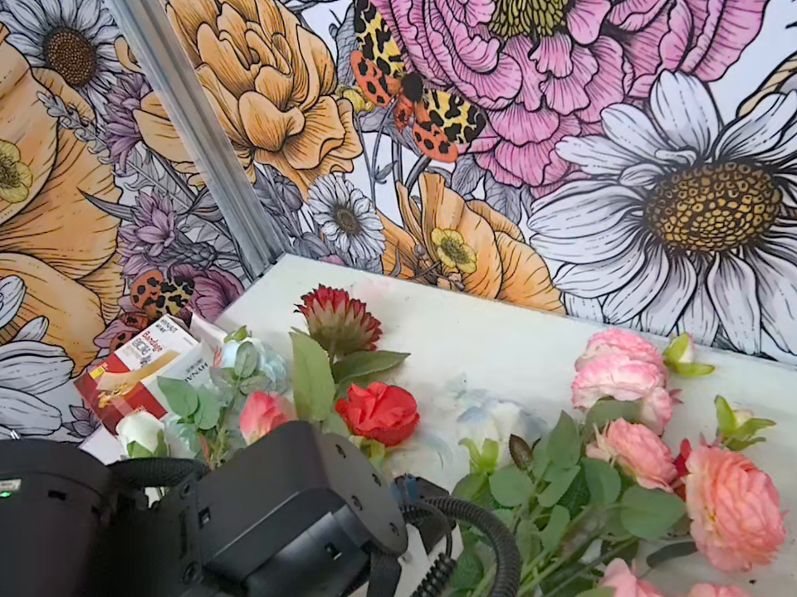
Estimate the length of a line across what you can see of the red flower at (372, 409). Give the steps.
True size ≈ 7.0 cm
Opposite edges: (344, 399), (416, 426)
Size in the image = sqrt((416 - 344)^2 + (426 - 399)^2) = 77 px
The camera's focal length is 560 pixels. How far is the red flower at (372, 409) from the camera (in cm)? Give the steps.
Depth = focal length * true size / size in the image = 560 * 7.0 / 77 = 50.9 cm
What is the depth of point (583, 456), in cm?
42.9
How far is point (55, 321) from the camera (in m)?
0.645
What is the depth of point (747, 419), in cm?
41.9
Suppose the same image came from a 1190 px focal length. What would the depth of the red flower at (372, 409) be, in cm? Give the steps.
Depth = focal length * true size / size in the image = 1190 * 7.0 / 77 = 108.2 cm
